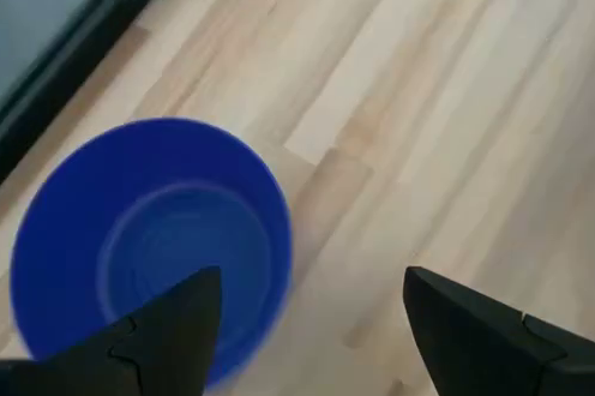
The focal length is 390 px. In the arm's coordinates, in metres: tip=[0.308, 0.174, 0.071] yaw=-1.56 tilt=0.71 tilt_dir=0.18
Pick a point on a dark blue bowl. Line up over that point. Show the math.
Dark blue bowl: pixel (152, 240)
Spot straight below the gripper: (326, 316)
Error right in the picture ≈ -0.086 m
Error up in the picture ≈ 0.038 m
Picture right, in the arm's axes = (cos(yaw), sin(yaw)) = (cos(-1.56), sin(-1.56)) = (0.011, -1.000)
Picture up, in the arm's axes = (-sin(yaw), cos(yaw)) = (1.000, 0.011)
Move = error right × picture right + error up × picture up = -0.086 × (0.011, -1.000) + 0.038 × (1.000, 0.011) = (0.037, 0.086) m
Goal = tip + move = (0.308, 0.174) + (0.037, 0.086) = (0.345, 0.260) m
Length of the move = √(0.037² + 0.086²) = 0.094 m
Lined up already (within 0.02 m)? 0.094 ≥ 0.02, so no
